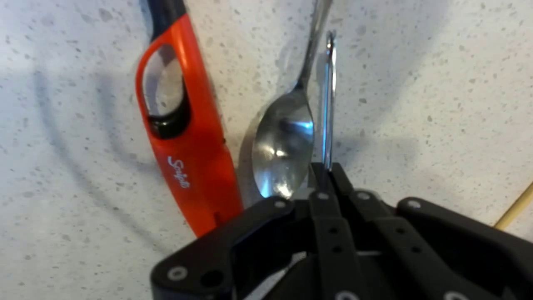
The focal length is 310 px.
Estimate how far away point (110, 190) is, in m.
0.188
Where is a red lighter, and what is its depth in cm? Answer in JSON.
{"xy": [204, 158], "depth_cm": 16.2}
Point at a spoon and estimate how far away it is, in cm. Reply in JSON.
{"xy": [283, 143], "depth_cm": 18.2}
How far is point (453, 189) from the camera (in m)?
0.250
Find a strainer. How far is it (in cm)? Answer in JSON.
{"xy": [328, 103], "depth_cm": 18.2}
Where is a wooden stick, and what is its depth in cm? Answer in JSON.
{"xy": [514, 207], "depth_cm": 27.5}
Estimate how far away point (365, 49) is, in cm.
18.6
